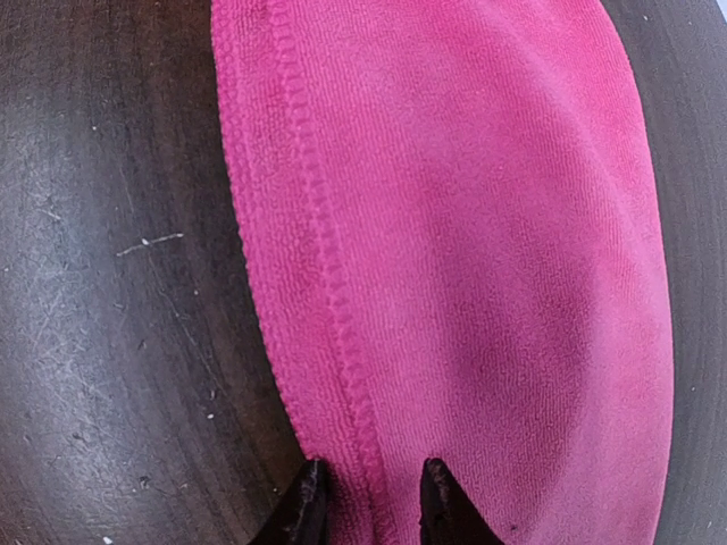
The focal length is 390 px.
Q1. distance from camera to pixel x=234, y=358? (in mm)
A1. 89 mm

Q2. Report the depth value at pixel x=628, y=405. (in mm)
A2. 118 mm

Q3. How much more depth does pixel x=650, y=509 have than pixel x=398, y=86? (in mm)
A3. 30 mm

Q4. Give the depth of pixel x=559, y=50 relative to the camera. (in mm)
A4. 110 mm

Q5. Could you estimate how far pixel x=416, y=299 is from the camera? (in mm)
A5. 96 mm

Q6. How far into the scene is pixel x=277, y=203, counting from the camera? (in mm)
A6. 87 mm

